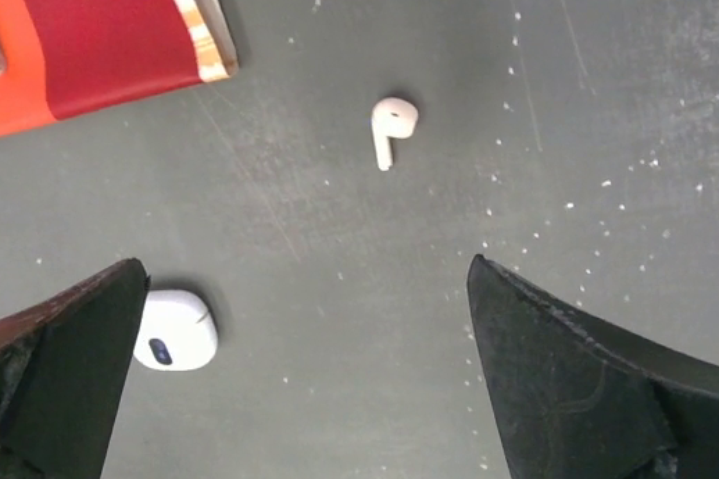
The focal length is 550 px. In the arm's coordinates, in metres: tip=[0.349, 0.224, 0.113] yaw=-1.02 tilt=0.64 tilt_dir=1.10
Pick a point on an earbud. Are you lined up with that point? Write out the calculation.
Earbud: at (392, 128)
Where the gripper would land if it went straight down: (390, 171)
Offset right in the image ≈ 0.002 m
Offset up in the image ≈ 0.022 m
Image right, in the arm's axes = (cos(yaw), sin(yaw)) = (cos(-1.02), sin(-1.02)) = (0.523, -0.852)
Image up, in the arm's axes = (-sin(yaw), cos(yaw)) = (0.852, 0.523)
Move = offset right · image right + offset up · image up = 0.002 · (0.523, -0.852) + 0.022 · (0.852, 0.523) = (0.020, 0.010) m
Target = tip + move = (0.349, 0.224) + (0.020, 0.010) = (0.369, 0.234) m
Length of the move = √(0.020² + 0.010²) = 0.022 m
Lined up (within 0.02 m)? 0.022 ≥ 0.02, so no
